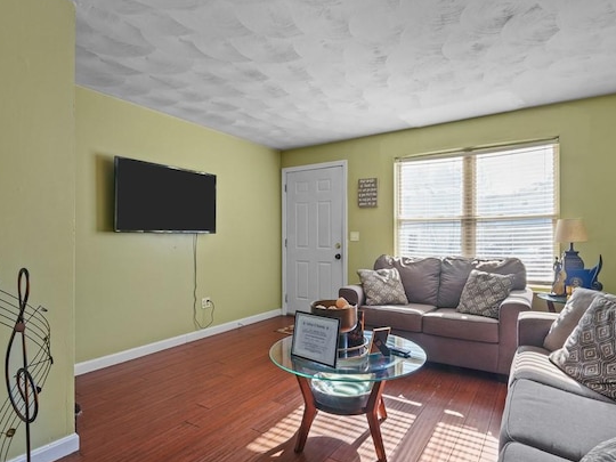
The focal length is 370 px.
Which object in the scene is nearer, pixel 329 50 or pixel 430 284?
pixel 329 50

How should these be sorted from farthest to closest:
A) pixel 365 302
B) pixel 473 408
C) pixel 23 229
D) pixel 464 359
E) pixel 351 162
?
1. pixel 351 162
2. pixel 365 302
3. pixel 464 359
4. pixel 473 408
5. pixel 23 229

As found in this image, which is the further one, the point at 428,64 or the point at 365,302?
the point at 365,302

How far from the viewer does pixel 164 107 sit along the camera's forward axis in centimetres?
357

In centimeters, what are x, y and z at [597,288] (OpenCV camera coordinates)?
(244, 48, 305)

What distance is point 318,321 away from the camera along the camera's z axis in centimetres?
189

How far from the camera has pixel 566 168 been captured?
3424 mm

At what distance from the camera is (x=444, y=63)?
2.67m

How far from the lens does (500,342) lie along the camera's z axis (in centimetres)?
282

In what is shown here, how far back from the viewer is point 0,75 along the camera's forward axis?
1752 millimetres

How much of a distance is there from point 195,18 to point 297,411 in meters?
2.48

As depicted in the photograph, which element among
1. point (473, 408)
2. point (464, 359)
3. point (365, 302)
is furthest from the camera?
point (365, 302)

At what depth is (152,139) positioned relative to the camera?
364cm

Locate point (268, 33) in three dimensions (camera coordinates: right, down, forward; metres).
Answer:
(-0.24, -1.22, 2.28)

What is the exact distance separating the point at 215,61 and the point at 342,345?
6.96 ft

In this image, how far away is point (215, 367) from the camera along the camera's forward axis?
10.4ft

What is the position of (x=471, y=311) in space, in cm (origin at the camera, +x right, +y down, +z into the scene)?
(140, 69, 311)

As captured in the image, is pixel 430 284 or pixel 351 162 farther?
pixel 351 162

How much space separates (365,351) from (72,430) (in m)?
1.64

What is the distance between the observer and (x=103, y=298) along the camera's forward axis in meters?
3.23

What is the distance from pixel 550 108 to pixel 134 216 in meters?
4.05

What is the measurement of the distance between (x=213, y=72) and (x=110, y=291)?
6.84ft

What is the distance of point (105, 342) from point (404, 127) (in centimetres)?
374
